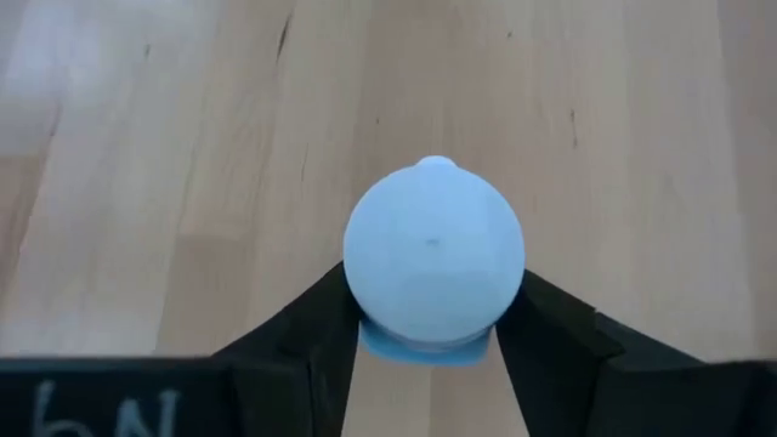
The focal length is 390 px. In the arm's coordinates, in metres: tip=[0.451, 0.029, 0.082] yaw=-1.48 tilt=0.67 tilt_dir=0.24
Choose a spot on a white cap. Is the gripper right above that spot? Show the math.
White cap: at (363, 291)
Spot straight below the gripper: (425, 283)
Offset right in the image: about -0.013 m
Offset up in the image: about -0.006 m
Image right, in the arm's axes = (cos(yaw), sin(yaw)) = (cos(-1.48), sin(-1.48)) = (0.091, -0.996)
Image up, in the arm's axes = (-sin(yaw), cos(yaw)) = (0.996, 0.091)
Move = offset right * image right + offset up * image up = -0.013 * (0.091, -0.996) + (-0.006) * (0.996, 0.091) = (-0.007, 0.012) m
New position = tip + move = (0.451, 0.029) + (-0.007, 0.012) = (0.444, 0.041) m
Length of the move = sqrt((-0.007)^2 + 0.012^2) = 0.014 m
Lined up (within 0.02 m)? 0.014 < 0.02, so yes
